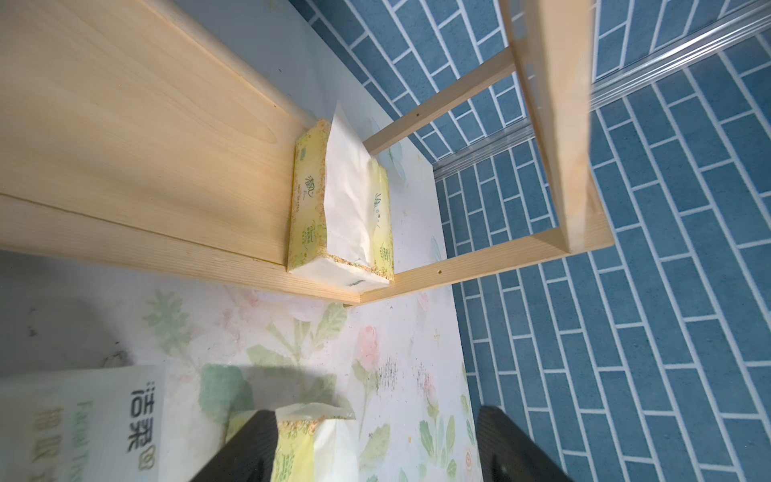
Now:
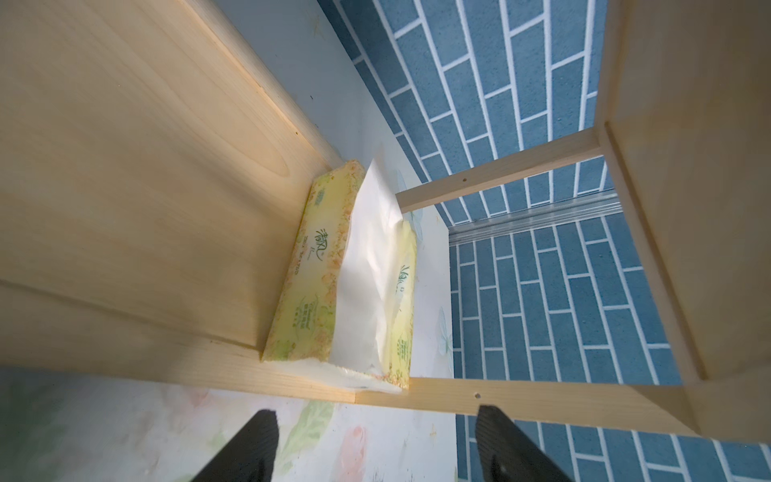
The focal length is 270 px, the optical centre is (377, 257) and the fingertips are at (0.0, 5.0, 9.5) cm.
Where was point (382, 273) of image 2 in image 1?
[361, 202]
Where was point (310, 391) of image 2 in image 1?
[325, 293]
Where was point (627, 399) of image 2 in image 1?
[529, 244]
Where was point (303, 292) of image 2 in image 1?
[304, 221]
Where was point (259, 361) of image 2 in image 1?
[286, 272]
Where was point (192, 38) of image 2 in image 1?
[184, 51]
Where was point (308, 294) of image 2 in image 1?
[307, 221]
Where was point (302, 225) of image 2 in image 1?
[294, 178]
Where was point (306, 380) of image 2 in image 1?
[321, 285]
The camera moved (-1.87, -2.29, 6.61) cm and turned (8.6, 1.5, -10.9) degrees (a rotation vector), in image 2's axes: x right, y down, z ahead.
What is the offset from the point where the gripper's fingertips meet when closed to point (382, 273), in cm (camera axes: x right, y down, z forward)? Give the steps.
In image 1: (361, 202)
Lens distortion: small, but non-square pixels can throw off triangulation
Depth ≈ 16.7 cm
Right of the camera = (x − centre x) × depth ÷ focal length = (382 − 377) × 16.7 ÷ 270 = 0.3 cm
Down from the camera = (y − centre y) × depth ÷ focal length = (273 − 257) × 16.7 ÷ 270 = 1.0 cm
Offset = (right, down, depth) − fingertips = (0.3, 1.0, 16.7) − (0.0, 5.0, 9.5) = (0.3, -4.0, 7.2) cm
If I closed now, would that point be between the fingertips? no
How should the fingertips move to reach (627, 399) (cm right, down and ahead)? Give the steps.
In image 1: (529, 244)
Lens distortion: small
Without the rotation = (529, 244) rotated by (-8.6, -1.5, 10.9) degrees = (517, 313)
Parallax in x = 517 − 627 = -110 px
Pixels from centre = 517 − 377 = 140 px
Depth = (focal length × move right − pixels from centre × move ahead) ÷ parallax = (270 × (-1.87) − 140 × 6.61) ÷ (-110) = (-504.9 − 925.4) ÷ (-110) = -1430.3 ÷ (-110) = 13.0 cm
Right of the camera ≈ 12.1 cm
Down from the camera ≈ 6.4 cm
Offset = (right, down, depth) − fingertips = (12.1, 6.4, 13.0) − (0.0, 5.0, 9.5) = (12.1, 1.4, 3.5) cm
If I closed now, would that point be between the fingertips? no
